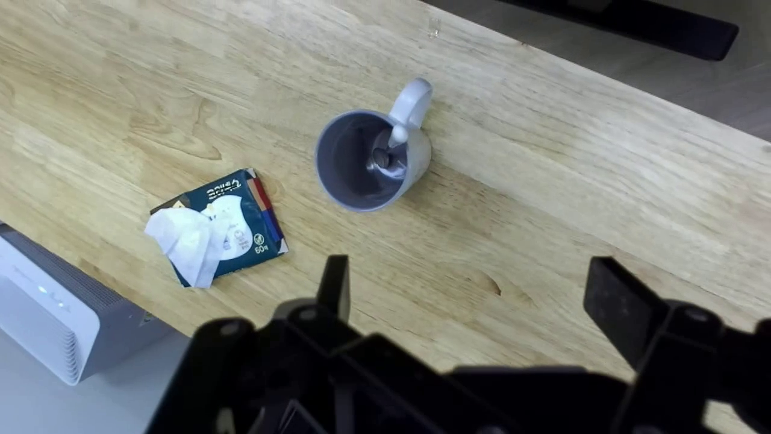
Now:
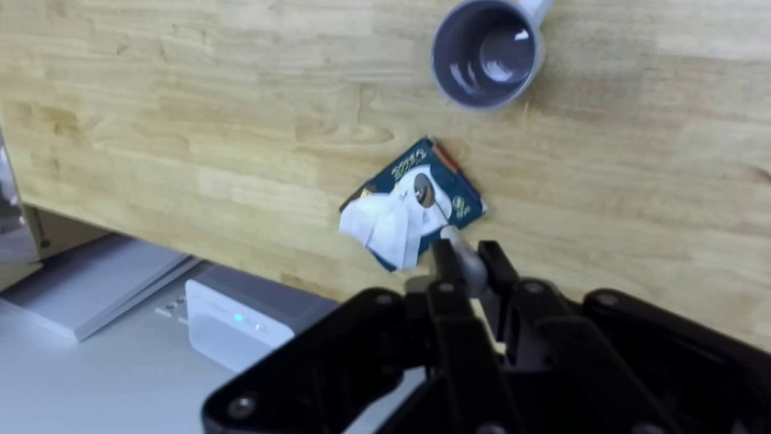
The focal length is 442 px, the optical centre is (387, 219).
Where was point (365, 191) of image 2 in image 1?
[178, 202]
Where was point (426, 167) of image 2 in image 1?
[238, 198]
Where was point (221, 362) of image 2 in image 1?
[11, 335]
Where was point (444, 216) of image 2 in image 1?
[243, 248]
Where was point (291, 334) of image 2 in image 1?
[98, 321]
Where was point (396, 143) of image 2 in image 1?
[222, 164]
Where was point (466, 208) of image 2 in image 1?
[264, 247]
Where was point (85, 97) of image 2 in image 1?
out of view
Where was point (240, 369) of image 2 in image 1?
[28, 345]
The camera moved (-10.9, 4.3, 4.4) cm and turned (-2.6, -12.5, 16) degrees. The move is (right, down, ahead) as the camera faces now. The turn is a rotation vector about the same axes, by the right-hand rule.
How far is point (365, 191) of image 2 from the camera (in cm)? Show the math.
In image 1: (178, 202)
Lens distortion: small
Without the rotation = (178, 202) rotated by (2.6, 12.5, -16) degrees = (286, 225)
Shift in x = 286 - 365 = -79 px
Pixels from centre = 286 - 387 = -101 px
Depth = (focal length * move right - pixels from centre * move ahead) / shift = (442 * (-10.9) - (-101) * 4.4) / (-79) = (-4817.8 - (-444.4)) / (-79) = -4373.4 / (-79) = 55.4 cm
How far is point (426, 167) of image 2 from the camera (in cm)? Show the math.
In image 1: (238, 198)
Lens distortion: small
Without the rotation = (238, 198) rotated by (2.6, 12.5, -16) degrees = (336, 206)
Shift in x = 336 - 426 = -90 px
Pixels from centre = 336 - 387 = -51 px
Depth = (focal length * move right - pixels from centre * move ahead) / shift = (442 * (-10.9) - (-51) * 4.4) / (-90) = (-4817.8 - (-224.4)) / (-90) = -4593.4 / (-90) = 51.0 cm
